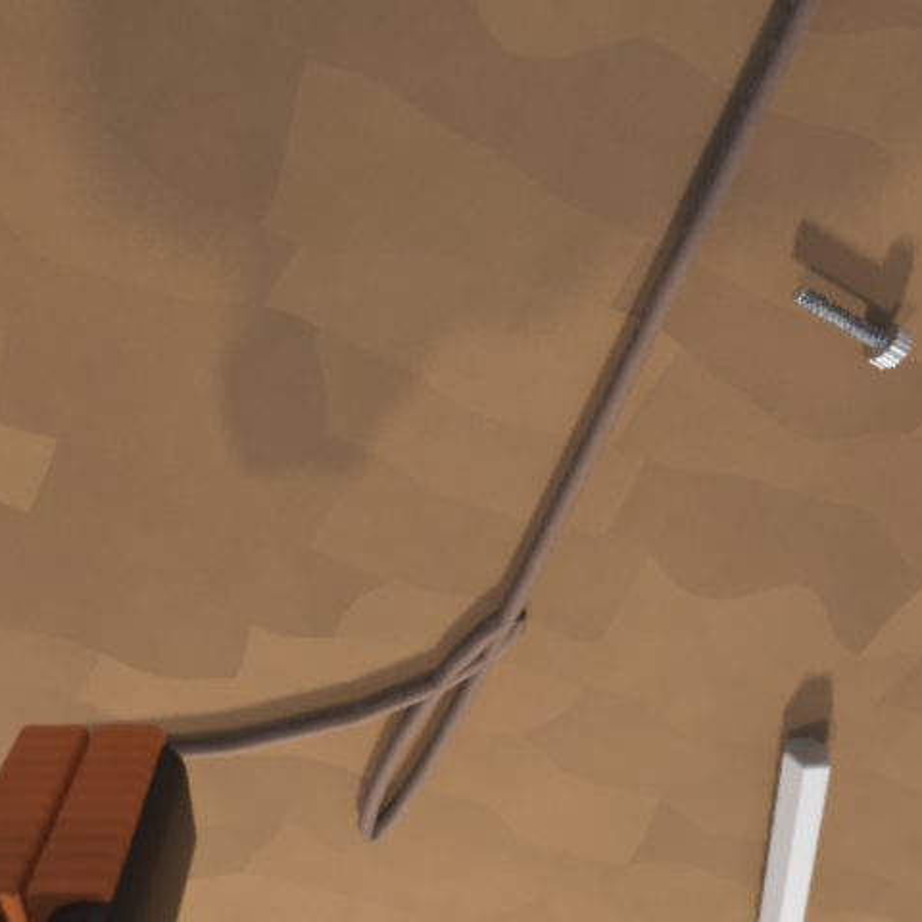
**What lateral offset do the fingertips have to make up to be aligned with the bolt? Roughly is fine. Don't use digits.**
twelve centimetres to the right

**If I wanted my jaws lined up with the driver bit, how far would I slide sideways? Roughly is fine. Don't use digits.**
twelve centimetres to the right

**Estimate how much forward motion is left before the fingertips draw even with the driver bit. Roughly is fine. Don't use digits.**
five centimetres

